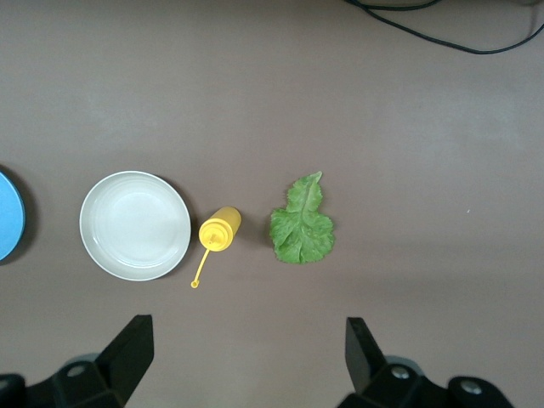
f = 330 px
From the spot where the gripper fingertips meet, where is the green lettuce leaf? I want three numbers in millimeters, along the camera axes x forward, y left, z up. (421, -59, 13)
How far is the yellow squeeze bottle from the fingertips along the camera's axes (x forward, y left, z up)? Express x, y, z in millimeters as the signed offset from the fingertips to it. (285, 66, 24)
